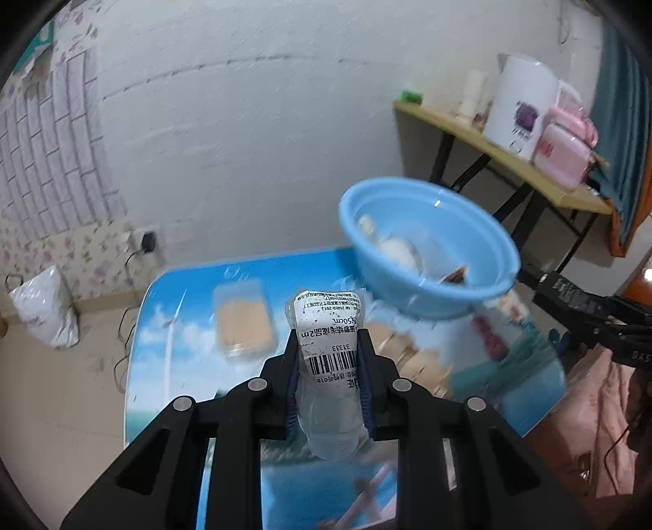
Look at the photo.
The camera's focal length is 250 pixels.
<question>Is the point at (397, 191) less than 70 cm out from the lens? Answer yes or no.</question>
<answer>Yes</answer>
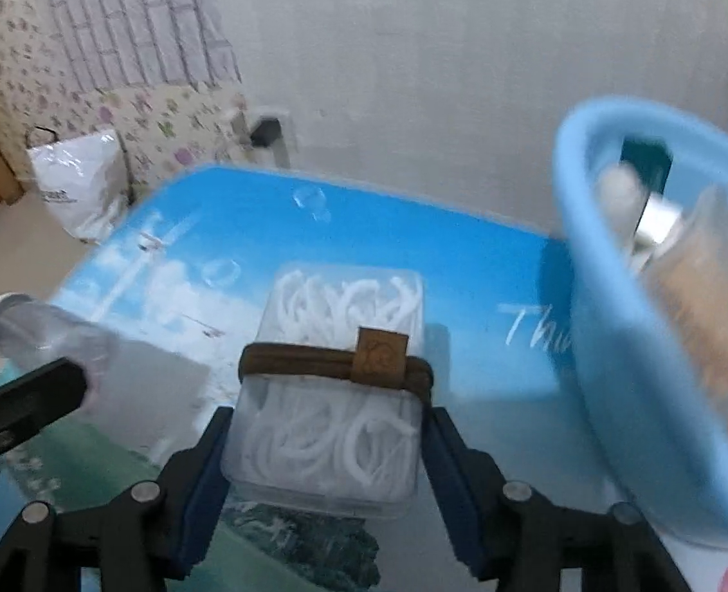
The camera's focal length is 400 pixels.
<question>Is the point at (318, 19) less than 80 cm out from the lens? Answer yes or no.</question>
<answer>Yes</answer>
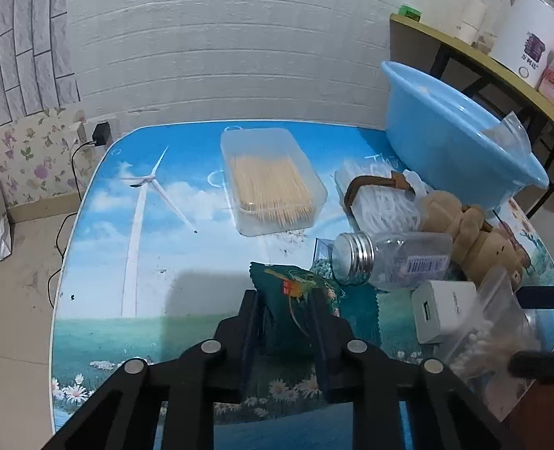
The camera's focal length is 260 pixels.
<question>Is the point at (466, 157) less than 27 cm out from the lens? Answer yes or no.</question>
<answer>Yes</answer>
